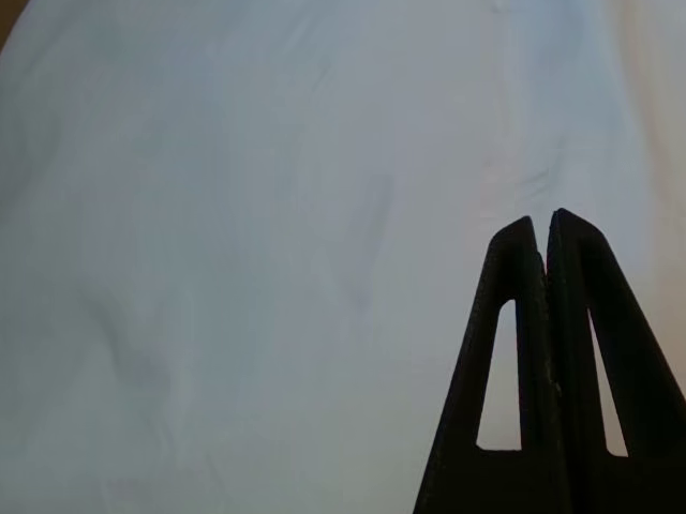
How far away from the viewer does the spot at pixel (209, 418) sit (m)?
Approximately 0.226m.
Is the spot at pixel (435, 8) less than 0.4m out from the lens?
yes
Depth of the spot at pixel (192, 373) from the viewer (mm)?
About 232mm from the camera.
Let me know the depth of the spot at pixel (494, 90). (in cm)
Around 23.1cm.
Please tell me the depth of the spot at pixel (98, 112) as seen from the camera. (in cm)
Looks like 28.6cm.
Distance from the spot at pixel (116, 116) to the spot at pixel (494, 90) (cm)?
The distance is about 14.1cm.
